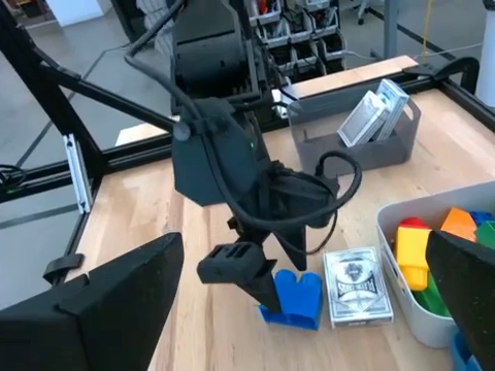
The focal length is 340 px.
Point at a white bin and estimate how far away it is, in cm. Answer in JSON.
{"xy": [476, 210], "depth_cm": 38.8}
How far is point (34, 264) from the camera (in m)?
1.761
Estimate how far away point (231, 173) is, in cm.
24.4
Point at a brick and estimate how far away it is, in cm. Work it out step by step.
Position in the image: (291, 294)
Endpoints: (287, 324), (294, 273)
Apparent size = √((294 − 287)² + (324 − 273)²) = 51 px
Actual size ≈ 5.8 cm
Distance = focal length × actual size / apparent size = 340 × 5.8 / 51 = 38.7 cm
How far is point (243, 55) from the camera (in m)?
0.289
